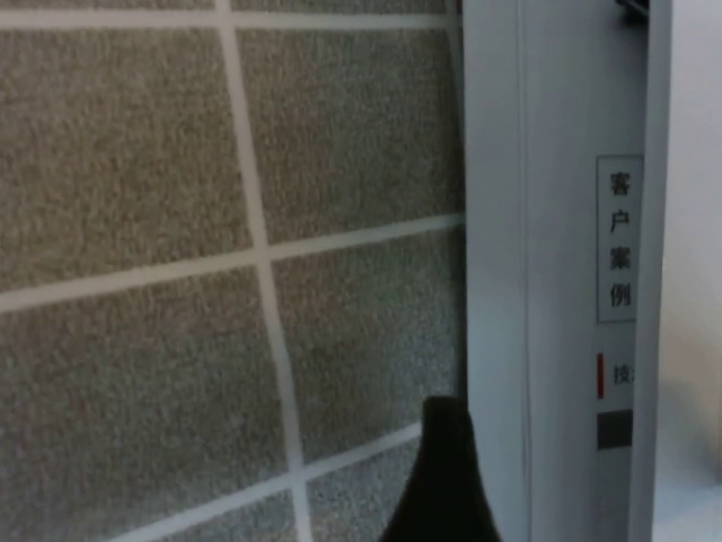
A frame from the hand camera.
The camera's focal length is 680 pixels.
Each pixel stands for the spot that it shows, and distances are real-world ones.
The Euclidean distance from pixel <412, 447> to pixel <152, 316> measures 6.6cm.
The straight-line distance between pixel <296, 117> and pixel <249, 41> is 1.7cm.
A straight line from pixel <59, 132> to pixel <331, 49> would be 5.7cm long.
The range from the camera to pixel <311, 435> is 14.3cm.
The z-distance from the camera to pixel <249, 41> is 13.4cm.
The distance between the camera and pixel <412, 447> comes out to 15.5cm.
